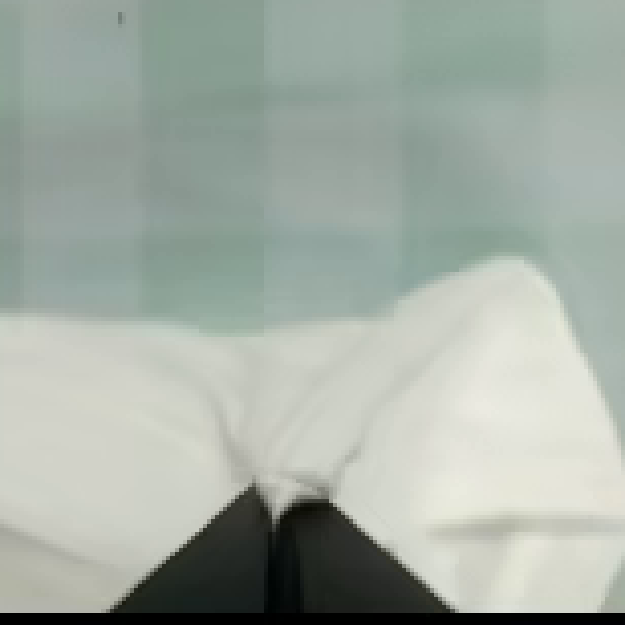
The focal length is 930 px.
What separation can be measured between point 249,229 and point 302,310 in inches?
1.17

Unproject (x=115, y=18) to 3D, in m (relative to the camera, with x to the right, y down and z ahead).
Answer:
(-0.062, -0.092, 0.291)

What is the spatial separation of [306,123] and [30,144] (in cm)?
9.1

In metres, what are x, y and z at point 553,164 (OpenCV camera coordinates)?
(0.068, -0.042, 0.265)

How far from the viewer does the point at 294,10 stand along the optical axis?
28.0 cm

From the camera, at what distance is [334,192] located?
27.8 cm

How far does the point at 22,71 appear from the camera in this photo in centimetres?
29.7

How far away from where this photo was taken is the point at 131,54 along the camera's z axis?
0.950 ft

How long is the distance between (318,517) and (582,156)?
145mm

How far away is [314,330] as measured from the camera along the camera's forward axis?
0.921 feet

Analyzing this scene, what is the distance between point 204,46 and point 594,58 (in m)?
0.114

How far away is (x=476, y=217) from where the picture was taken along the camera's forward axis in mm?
270

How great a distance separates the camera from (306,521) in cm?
16.7

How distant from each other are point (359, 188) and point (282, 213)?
0.024m

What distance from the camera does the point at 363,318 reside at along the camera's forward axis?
0.912ft

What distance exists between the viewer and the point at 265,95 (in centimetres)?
28.2

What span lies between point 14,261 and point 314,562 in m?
0.187

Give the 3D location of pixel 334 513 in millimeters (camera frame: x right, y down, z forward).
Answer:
(4, 38, 174)
